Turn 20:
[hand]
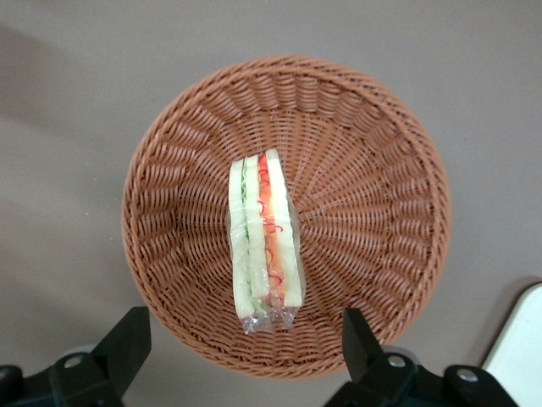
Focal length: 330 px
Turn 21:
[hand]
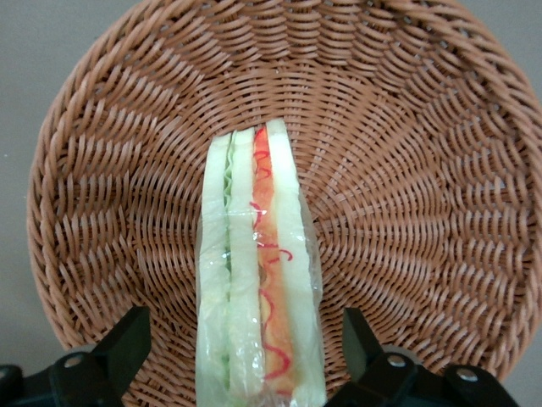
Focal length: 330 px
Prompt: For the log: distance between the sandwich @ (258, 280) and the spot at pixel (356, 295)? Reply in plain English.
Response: A straight line from the sandwich @ (258, 280) to the spot at pixel (356, 295) would be 12.0 centimeters long.

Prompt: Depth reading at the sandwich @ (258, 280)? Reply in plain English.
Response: The z-distance from the camera to the sandwich @ (258, 280) is 13.1 centimeters.

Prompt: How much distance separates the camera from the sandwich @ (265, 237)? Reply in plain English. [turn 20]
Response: The estimated depth of the sandwich @ (265, 237) from the camera is 24.6 centimeters.

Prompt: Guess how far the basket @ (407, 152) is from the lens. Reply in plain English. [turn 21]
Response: The camera is separated from the basket @ (407, 152) by 21.1 centimeters.

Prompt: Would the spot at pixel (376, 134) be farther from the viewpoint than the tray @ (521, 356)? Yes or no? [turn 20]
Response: No

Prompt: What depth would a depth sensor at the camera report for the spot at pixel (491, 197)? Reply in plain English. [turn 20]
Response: The spot at pixel (491, 197) appears at a camera distance of 34.1 centimeters.

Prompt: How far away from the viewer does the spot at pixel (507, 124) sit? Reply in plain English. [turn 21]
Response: As far as I can tell, the spot at pixel (507, 124) is 17.1 centimeters from the camera.

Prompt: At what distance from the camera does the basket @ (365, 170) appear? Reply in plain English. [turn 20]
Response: The photo places the basket @ (365, 170) at a depth of 32.3 centimeters.

